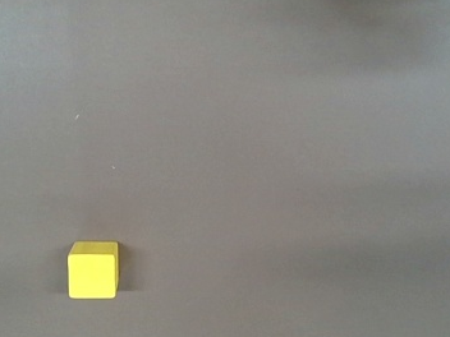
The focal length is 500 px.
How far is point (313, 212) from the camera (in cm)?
56.2
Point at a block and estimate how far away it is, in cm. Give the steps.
Location: (91, 269)
Opposite edges: (93, 240), (93, 299)
Apparent span = 299 − 240 = 59 px
True span ≈ 6.6 cm
Distance from the camera = focal length × true span / apparent span = 500 × 6.6 / 59 = 55.9 cm
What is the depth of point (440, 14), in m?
0.520
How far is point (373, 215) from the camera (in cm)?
56.2
